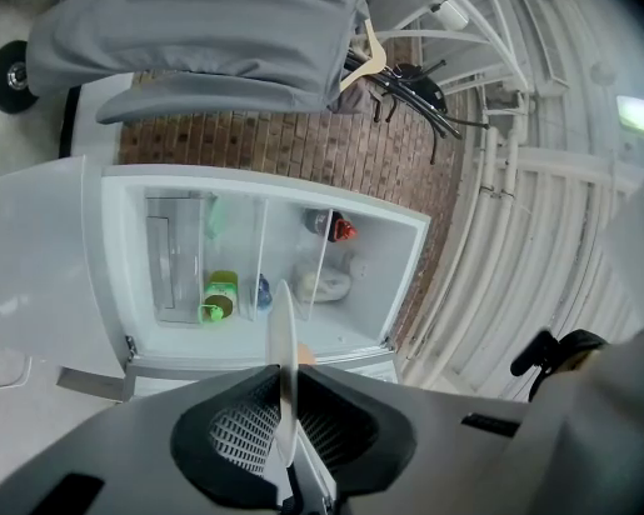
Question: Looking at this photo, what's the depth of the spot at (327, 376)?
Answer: 8.3 centimetres

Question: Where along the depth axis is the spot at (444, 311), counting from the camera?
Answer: 44.3 centimetres

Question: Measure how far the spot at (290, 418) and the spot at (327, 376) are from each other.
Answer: 4.3 centimetres

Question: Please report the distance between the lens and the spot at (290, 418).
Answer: 8.9 centimetres

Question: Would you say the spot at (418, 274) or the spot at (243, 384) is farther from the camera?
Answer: the spot at (418, 274)

